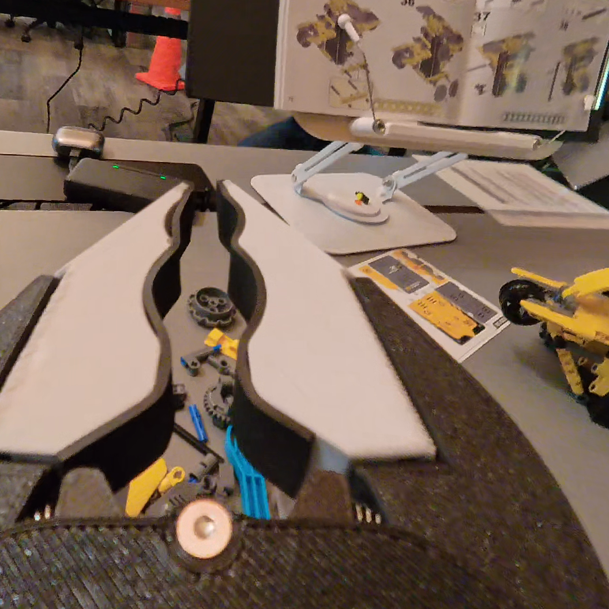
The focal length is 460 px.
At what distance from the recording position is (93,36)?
11.345 feet

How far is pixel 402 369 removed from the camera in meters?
0.08

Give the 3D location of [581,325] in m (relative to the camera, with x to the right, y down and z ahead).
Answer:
(0.189, 0.009, 0.384)

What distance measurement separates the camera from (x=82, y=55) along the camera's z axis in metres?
3.01

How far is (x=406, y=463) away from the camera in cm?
7.1

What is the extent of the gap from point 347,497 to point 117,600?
1.15 inches

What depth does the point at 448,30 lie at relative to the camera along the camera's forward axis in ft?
1.34

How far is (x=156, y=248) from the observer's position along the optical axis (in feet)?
0.32

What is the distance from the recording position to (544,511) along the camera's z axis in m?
0.07

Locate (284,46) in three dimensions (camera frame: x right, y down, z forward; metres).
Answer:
(-0.017, -0.206, 0.346)

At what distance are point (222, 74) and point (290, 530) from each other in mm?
345

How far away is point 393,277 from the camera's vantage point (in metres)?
0.49

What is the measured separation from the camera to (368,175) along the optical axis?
2.232 ft

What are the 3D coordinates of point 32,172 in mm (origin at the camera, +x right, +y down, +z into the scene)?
(-284, -138, 425)
